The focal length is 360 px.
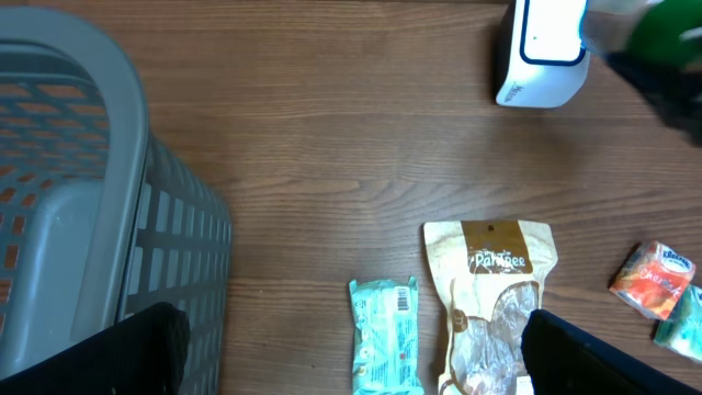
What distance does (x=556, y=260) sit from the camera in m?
0.41

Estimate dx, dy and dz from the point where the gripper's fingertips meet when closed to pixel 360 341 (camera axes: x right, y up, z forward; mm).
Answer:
(9, -121, 292)

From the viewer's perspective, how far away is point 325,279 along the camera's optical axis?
1.382ft

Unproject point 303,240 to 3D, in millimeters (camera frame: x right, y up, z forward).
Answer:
(-60, -50, 429)

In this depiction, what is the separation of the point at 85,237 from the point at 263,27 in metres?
0.34

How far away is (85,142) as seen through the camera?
0.30 m

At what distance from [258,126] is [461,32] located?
0.30 metres

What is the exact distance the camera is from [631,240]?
0.42 metres

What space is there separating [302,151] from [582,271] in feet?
1.21

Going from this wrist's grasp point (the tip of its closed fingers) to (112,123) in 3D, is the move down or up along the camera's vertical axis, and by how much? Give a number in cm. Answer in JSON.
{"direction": "up", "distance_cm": 6.2}

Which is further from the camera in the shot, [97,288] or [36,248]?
[36,248]

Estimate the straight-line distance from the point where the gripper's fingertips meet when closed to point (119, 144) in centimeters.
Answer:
11.0

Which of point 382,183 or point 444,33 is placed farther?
point 444,33

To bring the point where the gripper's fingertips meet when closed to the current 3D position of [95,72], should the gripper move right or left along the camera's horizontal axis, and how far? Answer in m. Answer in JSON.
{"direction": "left", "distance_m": 0.098}

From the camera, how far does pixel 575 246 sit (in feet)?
1.39

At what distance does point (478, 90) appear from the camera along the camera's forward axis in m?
0.46

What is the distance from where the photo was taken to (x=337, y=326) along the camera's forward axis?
41.1 centimetres

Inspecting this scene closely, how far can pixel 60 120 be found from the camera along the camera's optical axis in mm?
253

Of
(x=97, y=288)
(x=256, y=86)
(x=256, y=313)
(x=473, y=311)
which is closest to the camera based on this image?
(x=97, y=288)

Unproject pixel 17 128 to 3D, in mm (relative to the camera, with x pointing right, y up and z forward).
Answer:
(-250, 52, 262)

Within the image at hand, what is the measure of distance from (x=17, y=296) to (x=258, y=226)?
0.25 metres

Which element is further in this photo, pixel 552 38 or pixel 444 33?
pixel 444 33

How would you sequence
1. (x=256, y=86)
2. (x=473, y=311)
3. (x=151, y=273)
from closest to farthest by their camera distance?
1. (x=151, y=273)
2. (x=473, y=311)
3. (x=256, y=86)

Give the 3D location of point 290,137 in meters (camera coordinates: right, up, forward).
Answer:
(-0.080, 0.078, 0.452)

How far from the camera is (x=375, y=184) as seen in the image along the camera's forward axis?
1.445 ft

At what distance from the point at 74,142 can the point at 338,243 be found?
0.897 ft

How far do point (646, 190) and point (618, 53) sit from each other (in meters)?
0.23
